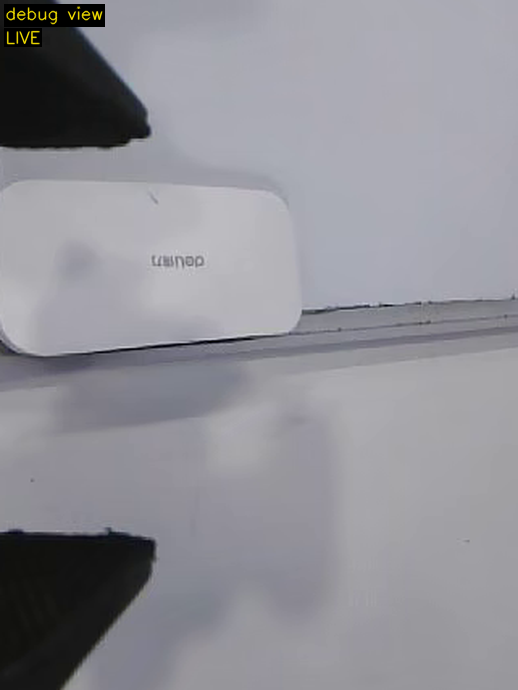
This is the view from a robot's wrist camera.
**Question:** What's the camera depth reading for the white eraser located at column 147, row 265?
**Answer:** ~29.1 cm

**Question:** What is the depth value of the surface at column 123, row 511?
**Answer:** ~32.7 cm

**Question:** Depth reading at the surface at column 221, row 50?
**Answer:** ~36.0 cm

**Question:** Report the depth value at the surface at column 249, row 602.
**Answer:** ~36.1 cm

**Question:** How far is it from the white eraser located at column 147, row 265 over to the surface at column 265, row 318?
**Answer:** ~6.2 cm

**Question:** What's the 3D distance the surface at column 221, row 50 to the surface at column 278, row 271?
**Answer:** ~10.6 cm

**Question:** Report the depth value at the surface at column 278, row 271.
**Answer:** ~34.0 cm

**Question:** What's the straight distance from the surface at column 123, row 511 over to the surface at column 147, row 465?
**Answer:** ~2.1 cm

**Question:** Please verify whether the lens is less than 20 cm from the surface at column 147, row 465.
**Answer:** Nope

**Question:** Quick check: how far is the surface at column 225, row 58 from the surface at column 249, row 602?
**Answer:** ~24.7 cm

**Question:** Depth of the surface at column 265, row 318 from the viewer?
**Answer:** ~33.1 cm

